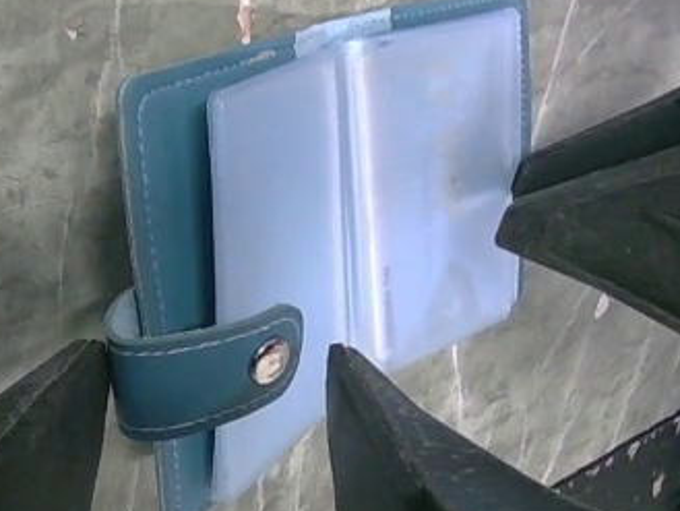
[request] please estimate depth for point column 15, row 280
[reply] 16.4cm.
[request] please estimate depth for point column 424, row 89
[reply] 21.9cm.
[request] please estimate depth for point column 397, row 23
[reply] 21.5cm.
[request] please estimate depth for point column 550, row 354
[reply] 31.5cm.
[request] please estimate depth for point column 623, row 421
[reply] 37.0cm.
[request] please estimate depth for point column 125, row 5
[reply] 16.7cm.
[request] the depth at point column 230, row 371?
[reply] 14.8cm.
